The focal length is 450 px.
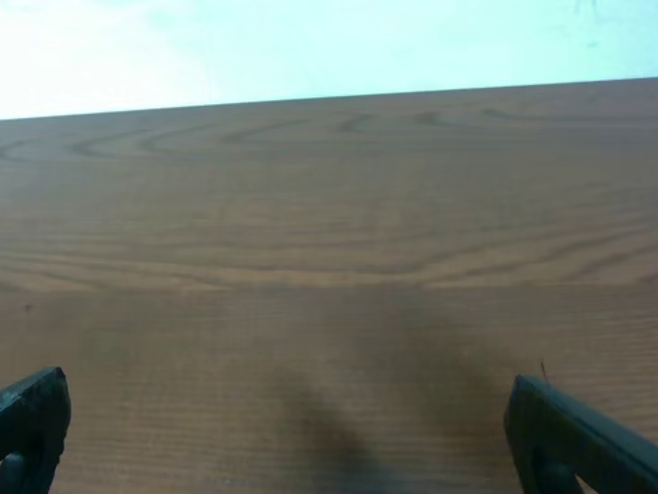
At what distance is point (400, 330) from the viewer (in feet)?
0.963

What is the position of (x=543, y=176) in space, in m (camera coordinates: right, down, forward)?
(0.192, -0.064, 0.418)

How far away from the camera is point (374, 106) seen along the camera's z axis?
21.61 inches

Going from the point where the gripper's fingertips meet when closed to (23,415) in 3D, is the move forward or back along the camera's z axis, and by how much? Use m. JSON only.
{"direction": "back", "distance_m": 0.020}

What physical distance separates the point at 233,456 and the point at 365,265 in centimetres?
16.4

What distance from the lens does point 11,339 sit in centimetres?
29.5

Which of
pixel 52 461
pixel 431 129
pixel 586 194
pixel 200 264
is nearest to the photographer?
pixel 52 461

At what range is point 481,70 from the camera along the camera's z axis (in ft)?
1.815

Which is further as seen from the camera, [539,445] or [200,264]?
[200,264]

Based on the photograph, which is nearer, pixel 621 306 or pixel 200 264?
pixel 621 306

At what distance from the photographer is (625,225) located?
36.3cm

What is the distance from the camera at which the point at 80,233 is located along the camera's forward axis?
385 millimetres

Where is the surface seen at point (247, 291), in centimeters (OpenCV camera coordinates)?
(-6.0, 3.3, 32.3)

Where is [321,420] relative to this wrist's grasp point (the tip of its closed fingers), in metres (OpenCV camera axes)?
(0.004, 0.062, 0.153)

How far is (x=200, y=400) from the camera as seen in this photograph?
258 millimetres

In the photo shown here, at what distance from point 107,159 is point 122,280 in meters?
0.215

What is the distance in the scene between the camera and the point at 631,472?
0.219ft

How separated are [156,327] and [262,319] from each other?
0.074m

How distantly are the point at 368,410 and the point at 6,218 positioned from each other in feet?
1.285

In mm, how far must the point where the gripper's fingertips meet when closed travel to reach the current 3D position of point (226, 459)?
165

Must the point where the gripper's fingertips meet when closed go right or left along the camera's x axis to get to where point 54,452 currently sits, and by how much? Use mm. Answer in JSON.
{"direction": "left", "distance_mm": 47}

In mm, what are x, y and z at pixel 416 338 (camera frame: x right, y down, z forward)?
(54, 58, 289)

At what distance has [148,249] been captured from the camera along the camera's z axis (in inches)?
14.33

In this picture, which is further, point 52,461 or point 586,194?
point 586,194

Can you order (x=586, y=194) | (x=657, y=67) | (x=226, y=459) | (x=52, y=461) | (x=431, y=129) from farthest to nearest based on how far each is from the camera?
(x=657, y=67)
(x=431, y=129)
(x=586, y=194)
(x=226, y=459)
(x=52, y=461)

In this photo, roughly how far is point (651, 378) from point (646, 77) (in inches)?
17.73

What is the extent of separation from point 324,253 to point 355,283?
0.131 feet
